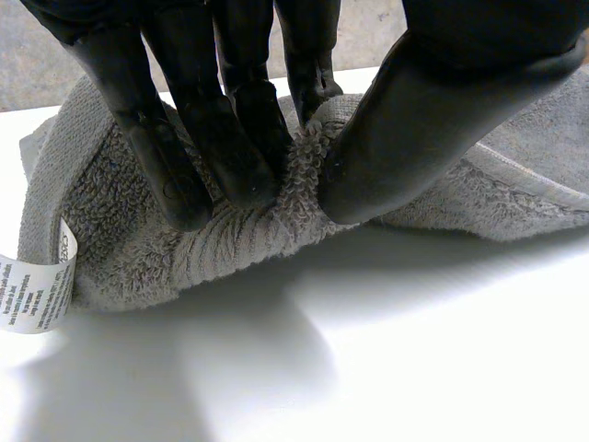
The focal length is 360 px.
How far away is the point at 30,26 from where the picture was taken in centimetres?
52.6

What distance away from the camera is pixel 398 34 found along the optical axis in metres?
0.861

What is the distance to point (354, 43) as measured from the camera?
81.2 centimetres

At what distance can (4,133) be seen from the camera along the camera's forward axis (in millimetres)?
458

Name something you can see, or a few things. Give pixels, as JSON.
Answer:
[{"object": "white care label", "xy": [32, 295]}, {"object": "towel", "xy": [183, 258]}]

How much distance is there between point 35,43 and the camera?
53.6cm

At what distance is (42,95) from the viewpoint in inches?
22.29
